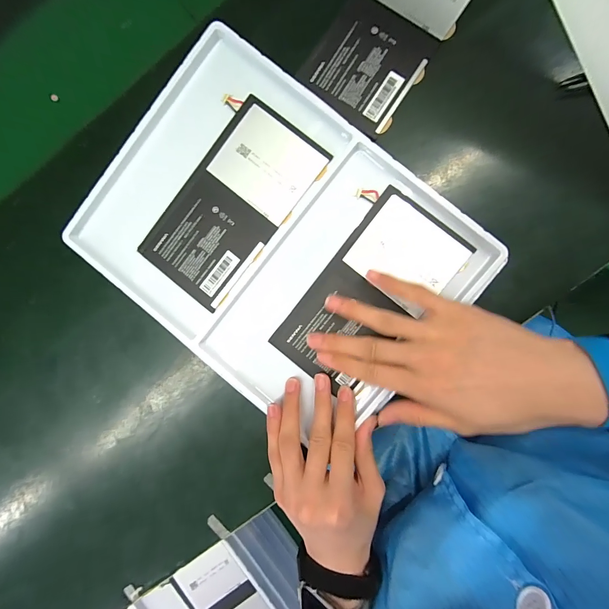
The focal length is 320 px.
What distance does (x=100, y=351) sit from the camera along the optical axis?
12.23 inches

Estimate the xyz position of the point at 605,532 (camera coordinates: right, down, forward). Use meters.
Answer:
(0.164, 0.124, 0.173)

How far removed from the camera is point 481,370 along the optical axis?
0.222m

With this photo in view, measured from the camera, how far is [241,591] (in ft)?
1.387

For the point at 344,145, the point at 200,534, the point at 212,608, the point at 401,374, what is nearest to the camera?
the point at 401,374

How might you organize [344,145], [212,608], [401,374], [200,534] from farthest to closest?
[212,608]
[200,534]
[344,145]
[401,374]

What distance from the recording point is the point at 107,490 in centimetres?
30.1

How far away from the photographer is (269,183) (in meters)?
0.279

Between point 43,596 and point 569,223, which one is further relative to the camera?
point 43,596

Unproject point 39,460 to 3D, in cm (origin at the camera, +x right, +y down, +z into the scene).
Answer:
(-26.2, 15.4, 31.4)

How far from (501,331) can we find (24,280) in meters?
0.424

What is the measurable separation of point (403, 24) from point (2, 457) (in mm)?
564

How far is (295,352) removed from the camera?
28.4cm

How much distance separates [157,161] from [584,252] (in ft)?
1.231

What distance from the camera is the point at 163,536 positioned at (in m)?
0.299

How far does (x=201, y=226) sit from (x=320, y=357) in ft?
0.517

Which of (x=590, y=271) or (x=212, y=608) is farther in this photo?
(x=212, y=608)

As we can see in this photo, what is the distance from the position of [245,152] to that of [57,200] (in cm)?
19.7

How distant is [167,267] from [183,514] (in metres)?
0.232

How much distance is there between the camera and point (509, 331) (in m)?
0.230

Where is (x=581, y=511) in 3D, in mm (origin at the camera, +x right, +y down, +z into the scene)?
(164, 123, 188)

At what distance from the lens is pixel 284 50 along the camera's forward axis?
282 millimetres
